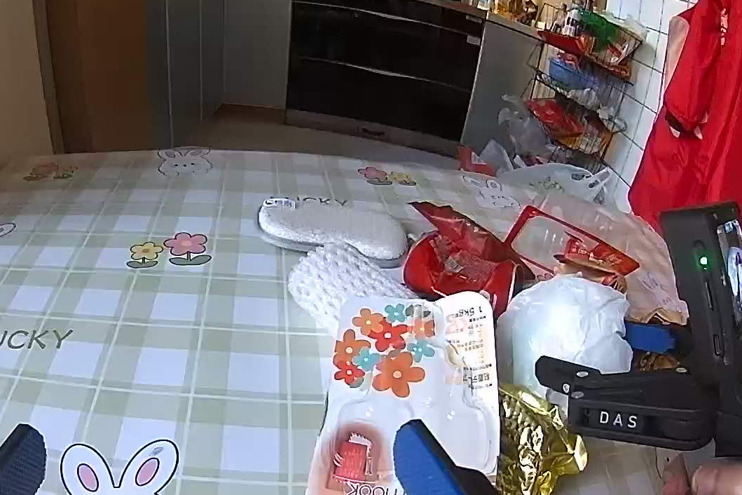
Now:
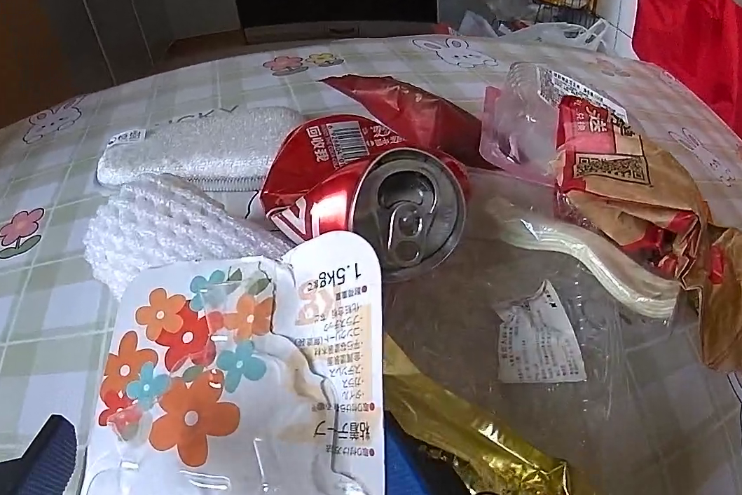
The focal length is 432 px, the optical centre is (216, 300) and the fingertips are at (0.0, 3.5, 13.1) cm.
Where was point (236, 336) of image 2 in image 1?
[416, 336]
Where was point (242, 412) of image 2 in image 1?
[426, 371]
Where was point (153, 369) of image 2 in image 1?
[368, 350]
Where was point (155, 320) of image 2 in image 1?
[365, 324]
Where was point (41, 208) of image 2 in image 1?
[203, 235]
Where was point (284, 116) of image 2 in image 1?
[391, 221]
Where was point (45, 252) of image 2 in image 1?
[219, 269]
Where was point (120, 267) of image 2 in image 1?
[327, 293]
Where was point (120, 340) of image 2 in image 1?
[343, 333]
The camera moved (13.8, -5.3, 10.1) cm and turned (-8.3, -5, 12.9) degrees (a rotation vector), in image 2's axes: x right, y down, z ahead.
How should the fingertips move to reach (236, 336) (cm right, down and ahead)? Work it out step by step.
Same point in image 1: (416, 336)
Lens distortion: too large to triangulate
Depth ≈ 13.8 cm
Right of the camera = (x - centre x) * depth / focal length = (236 - 216) * 13.8 / 432 = 0.6 cm
Down from the camera = (y - centre y) * depth / focal length = (336 - 300) * 13.8 / 432 = 1.2 cm
From the fingertips = (right, down, depth) - fingertips = (0.6, 1.2, 13.8) - (0.0, 3.5, 13.1) = (0.6, -2.3, 0.7) cm
Is that point where the fingertips would close? no
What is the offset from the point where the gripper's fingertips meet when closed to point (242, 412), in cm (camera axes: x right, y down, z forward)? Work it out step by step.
Same point in image 1: (426, 371)
Lens distortion: too large to triangulate
Depth ≈ 12.2 cm
Right of the camera = (x - centre x) * depth / focal length = (242 - 216) * 12.2 / 432 = 0.7 cm
Down from the camera = (y - centre y) * depth / focal length = (412 - 300) * 12.2 / 432 = 3.2 cm
From the fingertips = (right, down, depth) - fingertips = (0.7, 3.2, 12.2) - (0.0, 3.5, 13.1) = (0.7, -0.3, -0.9) cm
Is that point where the fingertips would close? yes
